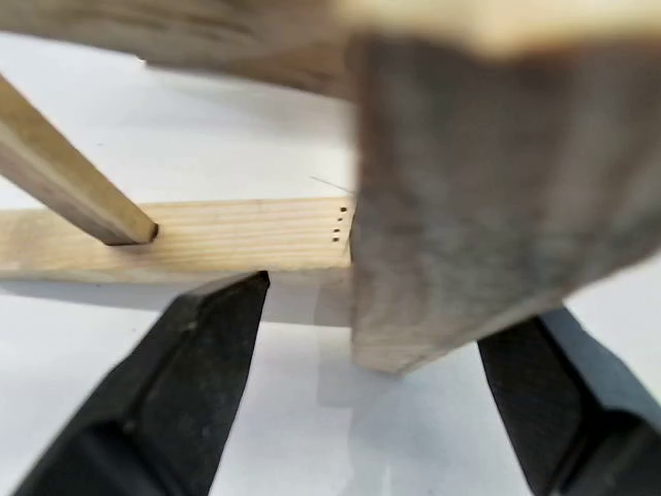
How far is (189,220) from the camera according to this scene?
0.144 meters

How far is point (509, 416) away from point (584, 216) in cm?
5.0

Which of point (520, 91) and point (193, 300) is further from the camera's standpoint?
point (193, 300)

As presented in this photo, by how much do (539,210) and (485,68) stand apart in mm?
21

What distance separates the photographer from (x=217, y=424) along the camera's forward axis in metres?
0.069

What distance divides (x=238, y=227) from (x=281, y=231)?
0.066 feet

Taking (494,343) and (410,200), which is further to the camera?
(494,343)

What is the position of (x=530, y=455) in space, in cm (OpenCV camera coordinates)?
(4.0, 4.0, 6.6)

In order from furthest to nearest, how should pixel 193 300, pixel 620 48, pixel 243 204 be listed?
pixel 243 204 → pixel 193 300 → pixel 620 48

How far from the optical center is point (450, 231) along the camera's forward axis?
4.7cm

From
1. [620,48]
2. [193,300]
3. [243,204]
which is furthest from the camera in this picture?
[243,204]

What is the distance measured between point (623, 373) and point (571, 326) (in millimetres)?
11

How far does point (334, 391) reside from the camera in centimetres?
13.2

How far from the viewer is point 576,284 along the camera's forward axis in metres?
0.053

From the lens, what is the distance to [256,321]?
0.091 meters

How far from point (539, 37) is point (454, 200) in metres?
0.021

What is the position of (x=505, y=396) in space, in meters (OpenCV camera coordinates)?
(0.039, 0.031, 0.074)

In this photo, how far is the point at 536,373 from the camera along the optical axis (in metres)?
0.063

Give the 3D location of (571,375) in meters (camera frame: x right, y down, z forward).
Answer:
(0.040, 0.019, 0.055)

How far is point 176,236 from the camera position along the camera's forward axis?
14.3 centimetres

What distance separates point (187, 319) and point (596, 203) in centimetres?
7.3

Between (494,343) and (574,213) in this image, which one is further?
(494,343)

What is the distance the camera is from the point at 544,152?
1.64 inches
